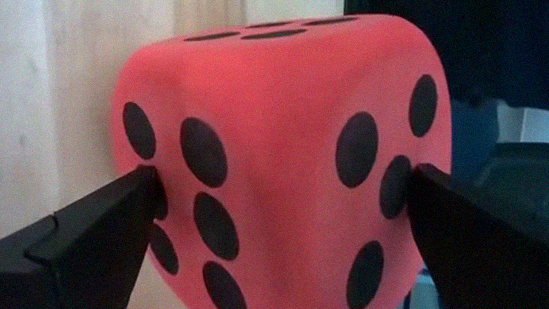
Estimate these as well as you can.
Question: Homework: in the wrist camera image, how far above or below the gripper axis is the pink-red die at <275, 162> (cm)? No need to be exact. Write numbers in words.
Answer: Two centimetres up

